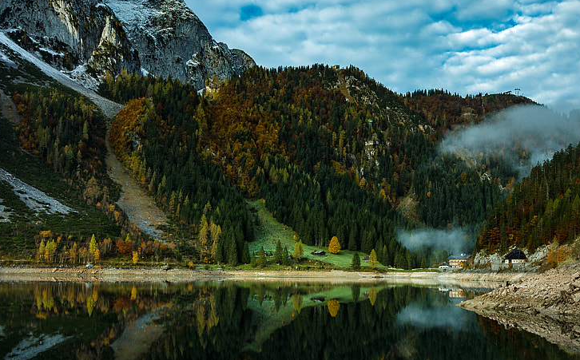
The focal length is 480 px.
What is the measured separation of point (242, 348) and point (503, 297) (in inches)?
1197

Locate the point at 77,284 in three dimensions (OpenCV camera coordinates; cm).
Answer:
(-3300, 1755, 8295)

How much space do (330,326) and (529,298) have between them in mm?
18927

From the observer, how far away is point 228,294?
214ft

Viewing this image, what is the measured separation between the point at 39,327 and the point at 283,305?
25089 millimetres

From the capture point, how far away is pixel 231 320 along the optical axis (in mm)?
37383

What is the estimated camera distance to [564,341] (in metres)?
21.0

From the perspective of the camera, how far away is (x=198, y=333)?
3046 cm

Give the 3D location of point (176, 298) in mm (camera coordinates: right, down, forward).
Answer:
(-12730, 14436, 59050)

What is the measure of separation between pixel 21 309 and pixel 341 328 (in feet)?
89.8

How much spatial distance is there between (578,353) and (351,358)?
1006 centimetres

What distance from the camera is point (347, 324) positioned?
35.5m

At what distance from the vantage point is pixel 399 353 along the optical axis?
917 inches

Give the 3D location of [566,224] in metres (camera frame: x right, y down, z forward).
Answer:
(41.68, 6.90, 66.34)

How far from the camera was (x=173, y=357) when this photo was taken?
22758mm

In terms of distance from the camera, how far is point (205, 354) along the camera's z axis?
23364 mm

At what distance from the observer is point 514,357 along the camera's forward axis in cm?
1924
